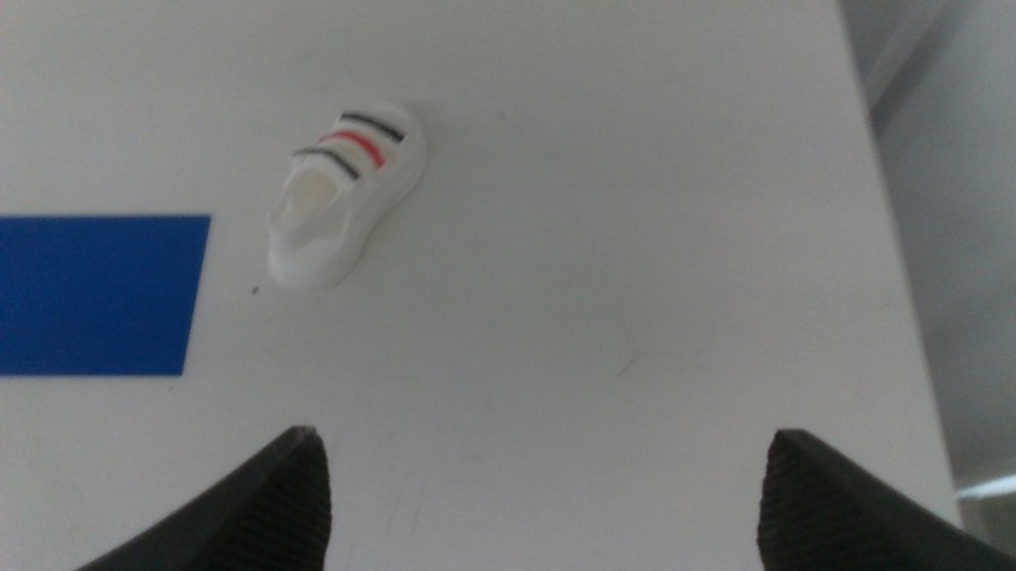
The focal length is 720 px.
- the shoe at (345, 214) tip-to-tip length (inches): 5.5
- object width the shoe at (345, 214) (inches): 2.4
